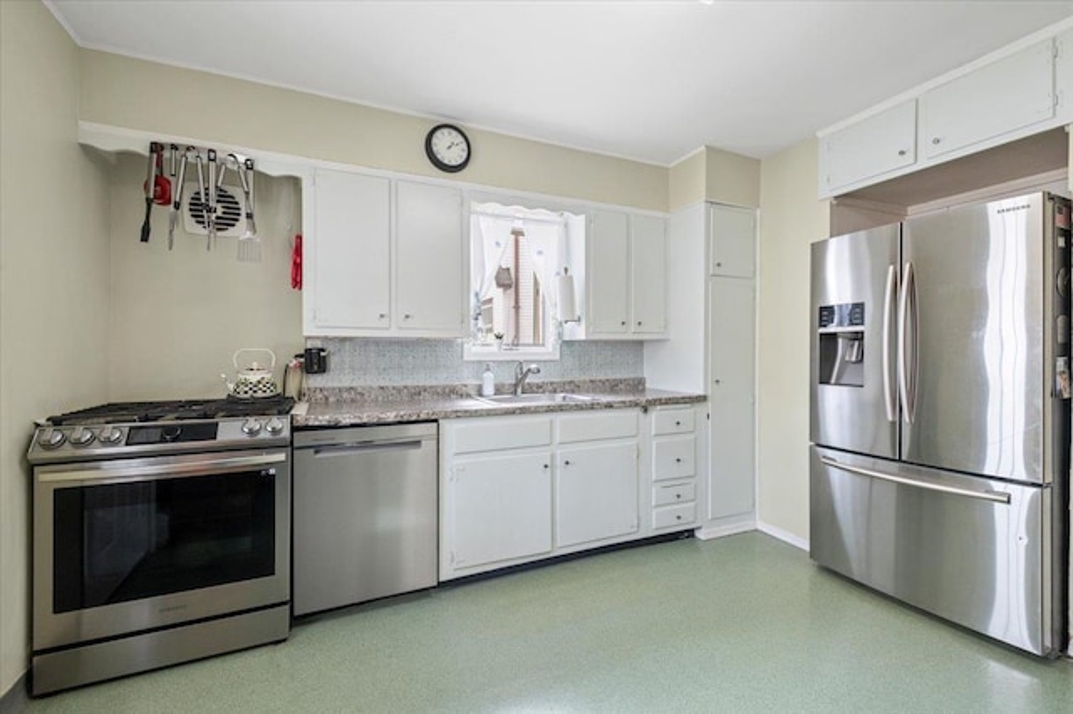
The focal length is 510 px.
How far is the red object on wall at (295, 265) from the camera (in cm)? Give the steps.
Edge pixels: (296, 234), (296, 290)
Physical size ≈ 31.3 cm
Size in the image = 290 − 234 = 56 px
Distance = focal length × physical size / size in the image = 510 × 31.3 / 56 = 285.1 cm
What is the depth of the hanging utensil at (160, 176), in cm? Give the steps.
Edge pixels: (162, 144), (162, 206)
Physical size ≈ 30.6 cm
Size in the image = 206 − 144 = 62 px
Distance = focal length × physical size / size in the image = 510 × 30.6 / 62 = 251.7 cm
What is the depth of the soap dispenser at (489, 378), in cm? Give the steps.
Edge pixels: (488, 362), (488, 397)
Physical size ≈ 23.5 cm
Size in the image = 397 − 362 = 35 px
Distance = focal length × physical size / size in the image = 510 × 23.5 / 35 = 342.4 cm
